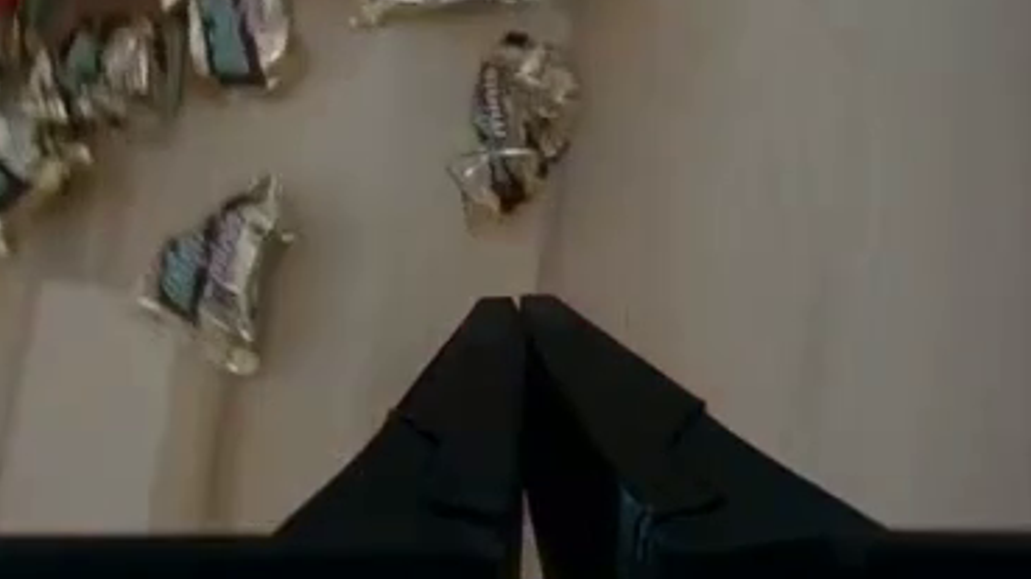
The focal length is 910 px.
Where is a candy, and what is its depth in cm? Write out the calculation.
Position in the image: (213, 267)
Endpoints: (163, 252), (263, 278)
Span in the image = √((263 - 163)² + (278 - 252)²) = 103 px
Physical span ≈ 2.6 cm
Distance = focal length × physical span / span in the image = 910 × 2.6 / 103 = 23.0 cm
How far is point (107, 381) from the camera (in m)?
0.241
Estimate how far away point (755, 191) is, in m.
0.235
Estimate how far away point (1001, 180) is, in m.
0.230
